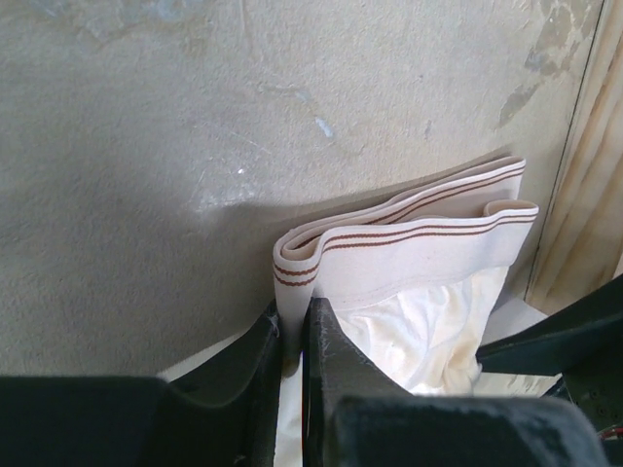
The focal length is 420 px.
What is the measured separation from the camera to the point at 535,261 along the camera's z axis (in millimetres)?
296

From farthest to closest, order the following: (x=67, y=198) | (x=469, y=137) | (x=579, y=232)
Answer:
(x=579, y=232) > (x=469, y=137) > (x=67, y=198)

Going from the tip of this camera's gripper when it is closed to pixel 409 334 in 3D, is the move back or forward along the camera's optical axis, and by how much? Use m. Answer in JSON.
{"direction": "forward", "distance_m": 0.053}

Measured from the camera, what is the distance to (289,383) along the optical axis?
156mm

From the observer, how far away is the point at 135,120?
9.9 cm

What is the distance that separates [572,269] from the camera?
27.4 centimetres

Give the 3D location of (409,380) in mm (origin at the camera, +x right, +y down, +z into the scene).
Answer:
(52, 78, 218)

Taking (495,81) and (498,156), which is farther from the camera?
(498,156)

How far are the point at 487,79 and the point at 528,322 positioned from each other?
24.3 cm

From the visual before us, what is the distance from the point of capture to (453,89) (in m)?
0.165

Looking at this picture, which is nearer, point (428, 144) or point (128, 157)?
point (128, 157)

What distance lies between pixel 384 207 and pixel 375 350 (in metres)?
0.069

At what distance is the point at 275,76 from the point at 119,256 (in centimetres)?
6.4

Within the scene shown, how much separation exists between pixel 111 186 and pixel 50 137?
16mm

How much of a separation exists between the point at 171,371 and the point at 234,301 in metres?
0.029

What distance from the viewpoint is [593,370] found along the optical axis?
0.232m

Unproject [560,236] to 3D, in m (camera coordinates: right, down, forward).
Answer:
(0.167, 0.002, 0.274)

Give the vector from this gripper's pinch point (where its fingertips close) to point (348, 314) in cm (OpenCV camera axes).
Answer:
(1.8, 0.8, 2.7)

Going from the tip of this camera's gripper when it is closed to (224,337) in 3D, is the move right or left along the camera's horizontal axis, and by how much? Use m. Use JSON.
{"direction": "left", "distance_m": 0.027}

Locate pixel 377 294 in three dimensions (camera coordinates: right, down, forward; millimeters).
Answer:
(28, 26, 180)

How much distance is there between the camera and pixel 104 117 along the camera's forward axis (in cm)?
9.5

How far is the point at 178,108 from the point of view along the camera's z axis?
0.104 metres

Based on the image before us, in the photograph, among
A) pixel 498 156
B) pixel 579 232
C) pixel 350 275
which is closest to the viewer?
pixel 350 275

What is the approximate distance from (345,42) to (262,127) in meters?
0.037

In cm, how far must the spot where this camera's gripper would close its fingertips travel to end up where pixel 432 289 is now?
8.4

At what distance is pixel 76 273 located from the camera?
105mm

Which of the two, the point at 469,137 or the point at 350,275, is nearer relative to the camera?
the point at 350,275
